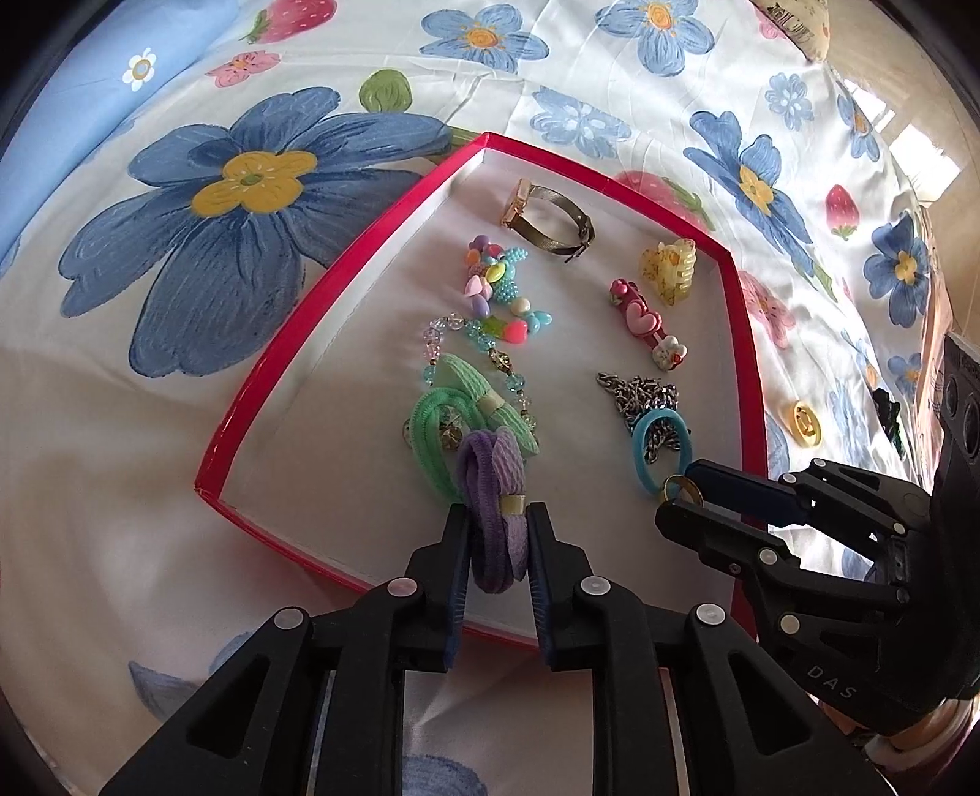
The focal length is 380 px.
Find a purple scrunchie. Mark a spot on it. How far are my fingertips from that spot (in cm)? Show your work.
Where the fingertips would meet: pixel (494, 516), depth ≈ 13.1 cm
Purple scrunchie: pixel (488, 465), depth ≈ 11.3 cm
Forward = object depth - fingertip depth = 11.3 - 13.1 = -1.8 cm
Right of the fingertips ≈ -0.2 cm
Down from the fingertips ≈ -2.1 cm
Straight-line distance = √(forward² + right² + down²) = √((-1.8)² + (-0.2)² + (-2.1)²) = 2.8 cm
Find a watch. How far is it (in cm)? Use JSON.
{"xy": [525, 191], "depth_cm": 19.7}
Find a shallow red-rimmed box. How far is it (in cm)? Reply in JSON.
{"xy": [287, 468], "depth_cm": 12.2}
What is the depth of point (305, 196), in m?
0.168
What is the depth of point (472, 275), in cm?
17.2
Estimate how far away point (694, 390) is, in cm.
18.9
